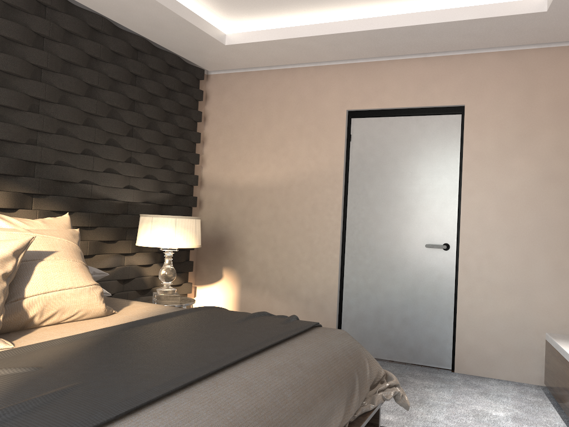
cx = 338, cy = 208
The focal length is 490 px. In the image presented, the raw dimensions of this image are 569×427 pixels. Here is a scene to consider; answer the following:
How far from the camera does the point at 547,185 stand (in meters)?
3.61

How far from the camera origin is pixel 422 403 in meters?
3.07

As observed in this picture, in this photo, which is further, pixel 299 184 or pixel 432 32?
pixel 299 184

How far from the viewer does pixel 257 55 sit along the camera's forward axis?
13.7 ft

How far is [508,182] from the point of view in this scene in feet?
12.2

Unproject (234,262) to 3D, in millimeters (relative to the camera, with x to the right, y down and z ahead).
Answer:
(-965, 504, 4556)

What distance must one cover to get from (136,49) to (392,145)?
2.17m

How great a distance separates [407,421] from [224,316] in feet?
4.11

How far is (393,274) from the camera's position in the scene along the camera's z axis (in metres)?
4.05

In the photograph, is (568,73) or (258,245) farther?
(258,245)

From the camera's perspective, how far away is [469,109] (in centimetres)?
385

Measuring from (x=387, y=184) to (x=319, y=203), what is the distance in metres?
0.62

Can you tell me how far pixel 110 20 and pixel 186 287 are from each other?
230 centimetres

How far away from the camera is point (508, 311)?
367cm

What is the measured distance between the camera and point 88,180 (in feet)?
11.3

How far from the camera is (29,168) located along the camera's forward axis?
119 inches

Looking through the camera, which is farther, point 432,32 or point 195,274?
point 195,274

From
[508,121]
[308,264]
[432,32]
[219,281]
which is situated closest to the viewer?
[432,32]

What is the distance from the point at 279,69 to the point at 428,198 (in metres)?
1.82

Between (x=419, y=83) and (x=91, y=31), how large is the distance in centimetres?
247

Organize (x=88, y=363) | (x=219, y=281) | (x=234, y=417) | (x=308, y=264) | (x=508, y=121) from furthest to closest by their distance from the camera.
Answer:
1. (x=219, y=281)
2. (x=308, y=264)
3. (x=508, y=121)
4. (x=88, y=363)
5. (x=234, y=417)

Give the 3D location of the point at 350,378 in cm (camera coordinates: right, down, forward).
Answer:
(5, 72, 208)

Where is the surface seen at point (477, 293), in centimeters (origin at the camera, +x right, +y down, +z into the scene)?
(107, 65, 376)
